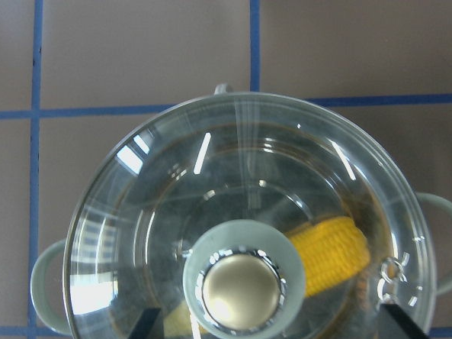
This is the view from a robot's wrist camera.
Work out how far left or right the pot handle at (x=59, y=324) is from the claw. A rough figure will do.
Left 14 cm

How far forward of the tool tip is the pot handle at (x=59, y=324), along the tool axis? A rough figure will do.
9 cm

